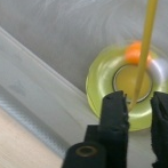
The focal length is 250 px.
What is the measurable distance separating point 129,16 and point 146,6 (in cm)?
2.2

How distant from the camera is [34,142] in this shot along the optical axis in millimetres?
304

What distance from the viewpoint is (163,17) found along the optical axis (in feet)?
0.90

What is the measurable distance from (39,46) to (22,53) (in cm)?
2.1

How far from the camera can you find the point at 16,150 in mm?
307

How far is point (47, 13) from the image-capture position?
29.4 centimetres

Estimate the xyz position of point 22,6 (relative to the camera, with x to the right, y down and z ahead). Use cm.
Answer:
(-6.9, -8.8, 29.8)

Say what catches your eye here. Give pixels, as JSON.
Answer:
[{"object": "yellow ring", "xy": [130, 89]}]

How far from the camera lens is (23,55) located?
11.75 inches

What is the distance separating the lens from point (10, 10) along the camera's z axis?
301 millimetres

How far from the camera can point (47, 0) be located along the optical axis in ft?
0.96

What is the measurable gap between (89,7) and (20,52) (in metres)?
0.10

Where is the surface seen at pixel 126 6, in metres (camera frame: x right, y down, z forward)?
(0.048, -0.088, 0.281)

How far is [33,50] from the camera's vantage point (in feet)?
0.98

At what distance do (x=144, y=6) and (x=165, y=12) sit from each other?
2.4cm
